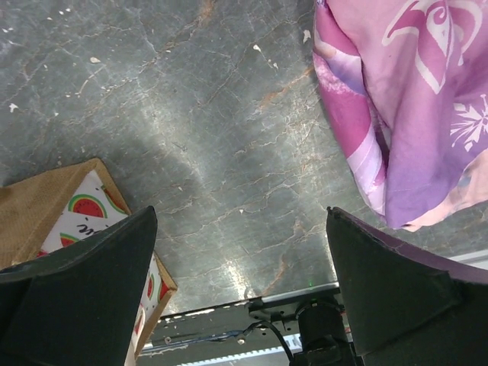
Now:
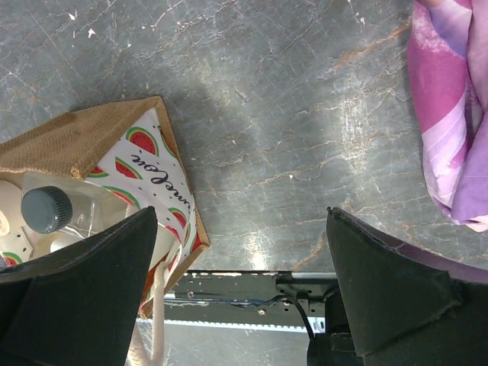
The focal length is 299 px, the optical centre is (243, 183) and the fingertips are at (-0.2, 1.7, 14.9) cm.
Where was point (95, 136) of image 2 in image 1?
[36, 213]
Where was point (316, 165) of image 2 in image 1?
[262, 196]
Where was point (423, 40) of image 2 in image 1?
[327, 84]
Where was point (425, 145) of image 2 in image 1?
[351, 168]
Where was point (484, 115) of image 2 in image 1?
[393, 136]
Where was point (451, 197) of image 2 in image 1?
[383, 209]
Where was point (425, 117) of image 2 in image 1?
[345, 146]
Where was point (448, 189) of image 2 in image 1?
[379, 202]
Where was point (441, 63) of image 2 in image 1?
[346, 102]
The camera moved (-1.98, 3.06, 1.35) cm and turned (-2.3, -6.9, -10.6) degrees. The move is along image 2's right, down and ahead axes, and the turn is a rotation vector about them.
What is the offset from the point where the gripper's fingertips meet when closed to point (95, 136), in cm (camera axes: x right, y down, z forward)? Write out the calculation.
Same point in image 1: (36, 213)
Lens distortion: small
Corrected for the turn = (36, 213) rotated by (2.3, 6.9, 10.6) degrees = (85, 167)
Parallax in y = 167 − 136 = 31 px
Pixels from centre = 167 − 183 = -16 px
Depth = (focal length × move down − pixels from centre × move ahead) / parallax = (299 × 3.06 − (-16) × 1.35) / 31 = (914.94 − (-21.6)) / 31 = 936.54 / 31 = 30.2 cm
Right of the camera ≈ -15.1 cm
Down from the camera ≈ -4.8 cm
From the fingertips = (right, down, depth) − fingertips = (-15.1, -4.8, 30.2) − (-0.2, 1.7, 14.9) = (-14.9, -6.5, 15.3) cm
Between the fingers? no
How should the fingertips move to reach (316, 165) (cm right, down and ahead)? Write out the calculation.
Same point in image 1: (262, 196)
Lens distortion: small
Corrected for the turn = (262, 196) rotated by (2.3, 6.9, 10.6) degrees = (297, 191)
Parallax in y = 191 − 165 = 26 px
Pixels from centre = 191 − 183 = 8 px
Depth = (focal length × move down − pixels from centre × move ahead) / parallax = (299 × 3.06 − 8 × 1.35) / 26 = (914.94 − 10.8) / 26 = 904.14 / 26 = 34.8 cm
Right of the camera = (x − centre x) × depth / focal length = (316 − 243) × 34.8 / 299 = 8.5 cm
Down from the camera = (y − centre y) × depth / focal length = (165 − 183) × 34.8 / 299 = -2.1 cm
From the fingertips = (right, down, depth) − fingertips = (8.5, -2.1, 34.8) − (-0.2, 1.7, 14.9) = (8.7, -3.8, 19.9) cm
Between the fingers? no
